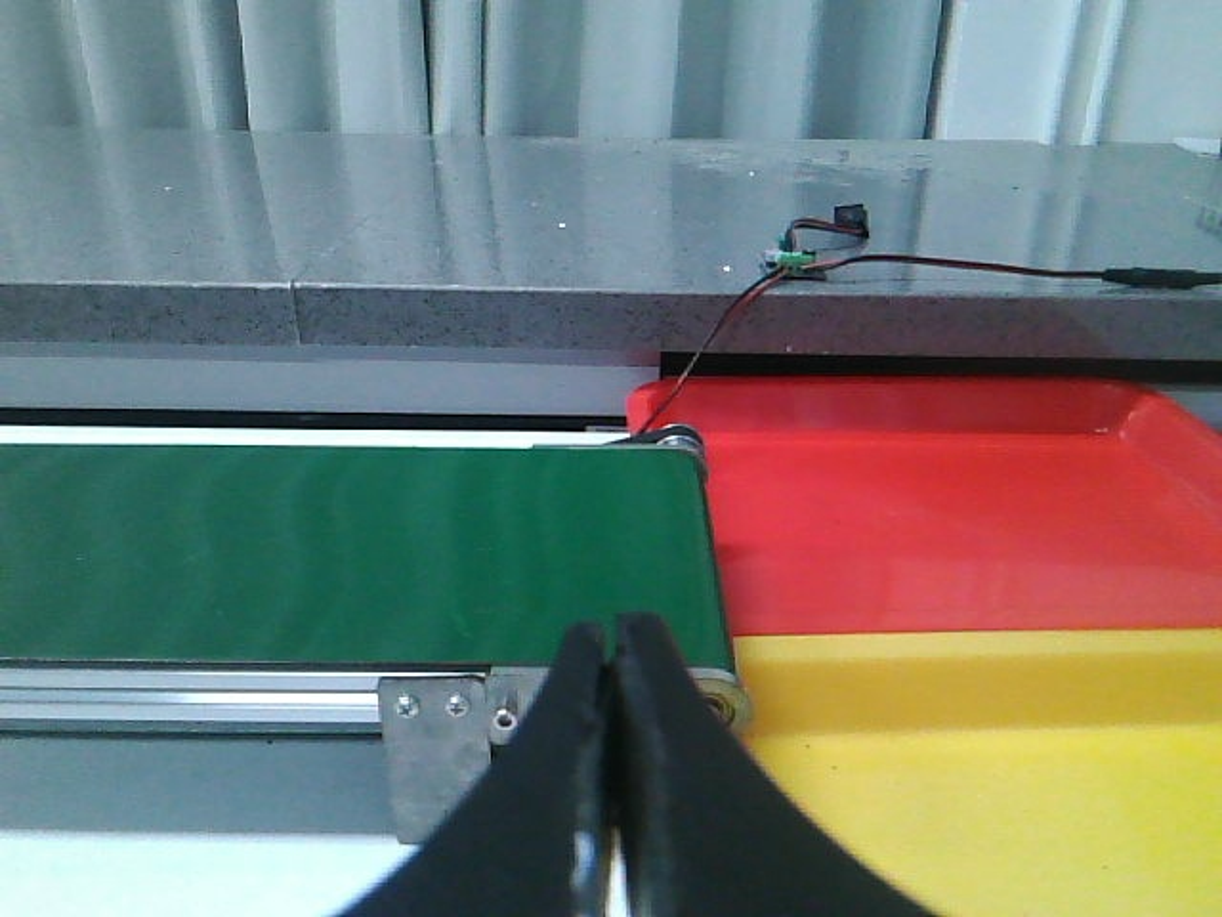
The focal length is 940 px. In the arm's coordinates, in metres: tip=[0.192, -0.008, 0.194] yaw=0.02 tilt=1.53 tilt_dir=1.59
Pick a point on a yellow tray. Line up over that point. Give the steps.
Yellow tray: pixel (972, 763)
Where the gripper would land: below the picture
Gap right in the picture: about 0.128 m
Gap up in the picture: about 0.177 m
Picture right, in the arm's axes = (cos(yaw), sin(yaw)) = (cos(0.02), sin(0.02)) = (1.000, 0.020)
Picture up, in the arm's axes = (-sin(yaw), cos(yaw)) = (-0.020, 1.000)
Move = gap right * picture right + gap up * picture up = 0.128 * (1.000, 0.020) + 0.177 * (-0.020, 1.000) = (0.124, 0.180) m
New position = tip + move = (0.192, -0.008) + (0.124, 0.180) = (0.316, 0.172) m
Distance to move = sqrt(0.124^2 + 0.180^2) = 0.219 m
Lined up before the move (within 0.02 m)? 0.219 >= 0.02, so no
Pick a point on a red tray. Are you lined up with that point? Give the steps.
Red tray: pixel (917, 516)
Where the gripper would land: below the picture
Gap right in the picture: about 0.160 m
Gap up in the picture: about 0.354 m
Picture right, in the arm's axes = (cos(yaw), sin(yaw)) = (cos(0.02), sin(0.02)) = (1.000, 0.020)
Picture up, in the arm's axes = (-sin(yaw), cos(yaw)) = (-0.020, 1.000)
Move = gap right * picture right + gap up * picture up = 0.160 * (1.000, 0.020) + 0.354 * (-0.020, 1.000) = (0.153, 0.357) m
New position = tip + move = (0.192, -0.008) + (0.153, 0.357) = (0.345, 0.349) m
Distance to move = sqrt(0.153^2 + 0.357^2) = 0.388 m
Lined up (within 0.02 m)? 0.388 >= 0.02, so no
